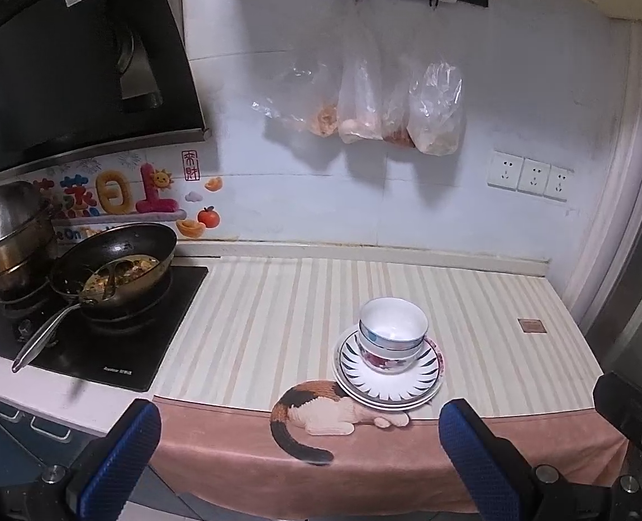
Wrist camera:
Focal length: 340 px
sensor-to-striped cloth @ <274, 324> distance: 691 millimetres
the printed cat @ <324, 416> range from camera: 513 millimetres
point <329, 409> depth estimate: 524 millimetres
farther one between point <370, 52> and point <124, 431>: point <370, 52>
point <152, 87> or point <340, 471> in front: point <340, 471>
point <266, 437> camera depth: 474 millimetres
